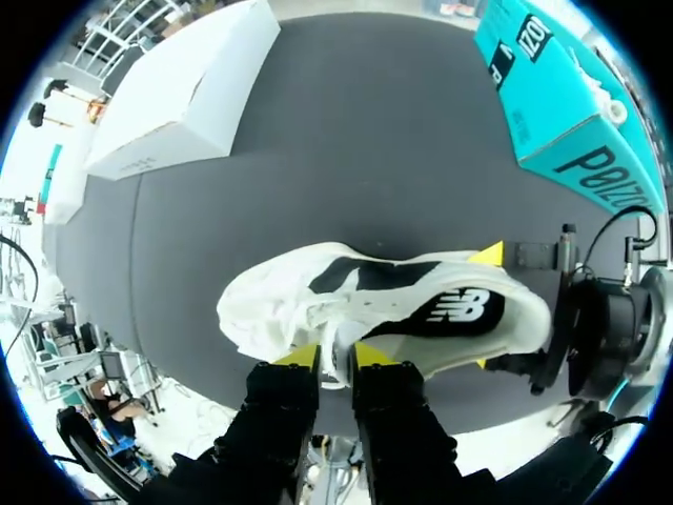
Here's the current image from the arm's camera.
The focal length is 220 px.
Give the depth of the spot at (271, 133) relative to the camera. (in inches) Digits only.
9.1
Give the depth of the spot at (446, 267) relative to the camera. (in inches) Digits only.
6.1
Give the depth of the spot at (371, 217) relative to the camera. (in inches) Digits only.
8.7
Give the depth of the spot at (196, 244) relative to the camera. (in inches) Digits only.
9.8
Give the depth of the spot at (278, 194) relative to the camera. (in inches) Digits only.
9.2
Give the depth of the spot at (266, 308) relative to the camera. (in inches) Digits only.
6.8
